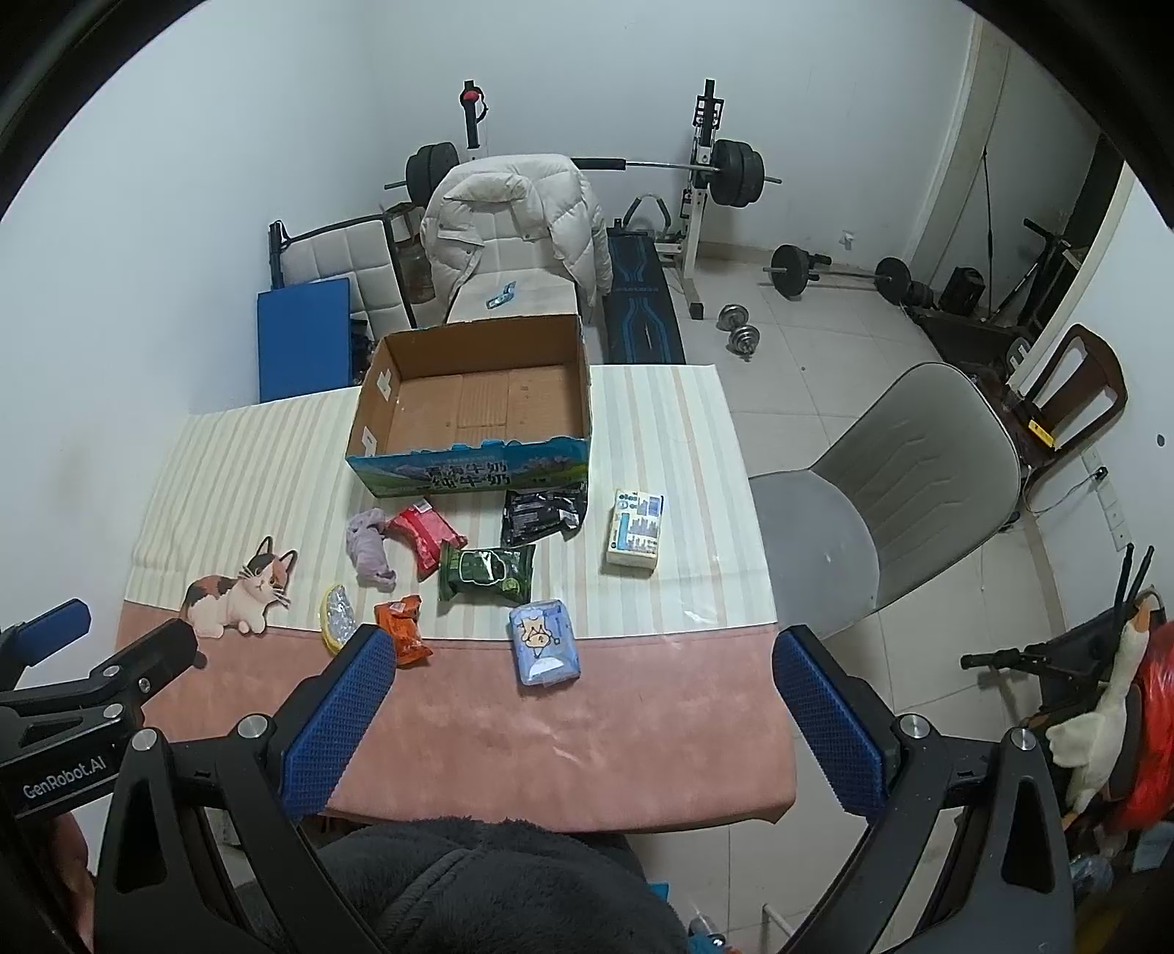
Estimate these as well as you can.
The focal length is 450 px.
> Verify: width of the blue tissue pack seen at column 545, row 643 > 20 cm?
no
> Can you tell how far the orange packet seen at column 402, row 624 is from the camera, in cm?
Estimated at 51.8 cm.
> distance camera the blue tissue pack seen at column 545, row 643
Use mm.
Depth: 521 mm.
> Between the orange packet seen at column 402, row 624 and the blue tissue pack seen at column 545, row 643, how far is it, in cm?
About 18.2 cm apart.
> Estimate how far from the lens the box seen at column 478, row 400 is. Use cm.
That's 73.5 cm.
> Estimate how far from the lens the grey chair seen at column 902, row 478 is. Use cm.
The camera is 79.1 cm from the grey chair seen at column 902, row 478.
